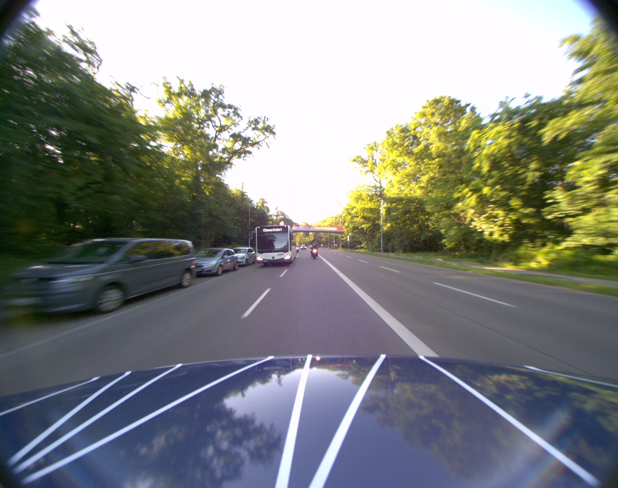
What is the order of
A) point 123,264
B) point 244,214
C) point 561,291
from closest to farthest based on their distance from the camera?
point 123,264
point 561,291
point 244,214

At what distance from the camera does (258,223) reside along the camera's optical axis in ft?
115

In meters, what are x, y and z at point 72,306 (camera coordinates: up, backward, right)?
(-1.26, -4.56, -5.00)

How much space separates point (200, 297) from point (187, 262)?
200 centimetres

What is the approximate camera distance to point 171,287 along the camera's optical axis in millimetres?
7570

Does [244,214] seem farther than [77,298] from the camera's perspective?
Yes

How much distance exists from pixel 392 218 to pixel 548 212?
48.3 ft

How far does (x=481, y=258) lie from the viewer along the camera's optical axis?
14.7m

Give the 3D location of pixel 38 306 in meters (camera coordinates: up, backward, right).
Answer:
(-1.21, -4.36, -5.45)

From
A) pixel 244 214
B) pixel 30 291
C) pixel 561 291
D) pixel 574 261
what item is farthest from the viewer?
pixel 244 214

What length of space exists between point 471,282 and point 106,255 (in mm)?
12735

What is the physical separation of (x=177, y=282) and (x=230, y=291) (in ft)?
6.18

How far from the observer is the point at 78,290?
4.68m

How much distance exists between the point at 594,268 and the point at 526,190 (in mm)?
7700

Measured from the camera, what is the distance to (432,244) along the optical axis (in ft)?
124

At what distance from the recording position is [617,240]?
9.90 meters

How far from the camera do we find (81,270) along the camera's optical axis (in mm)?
5141

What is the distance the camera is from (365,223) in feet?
157

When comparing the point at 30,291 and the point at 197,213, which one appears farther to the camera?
the point at 197,213

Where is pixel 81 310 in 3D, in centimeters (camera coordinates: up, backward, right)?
(-139, -468, -494)

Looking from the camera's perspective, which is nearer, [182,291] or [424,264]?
[182,291]

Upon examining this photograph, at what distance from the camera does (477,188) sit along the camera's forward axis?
15.3m

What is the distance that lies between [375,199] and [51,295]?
4893 cm
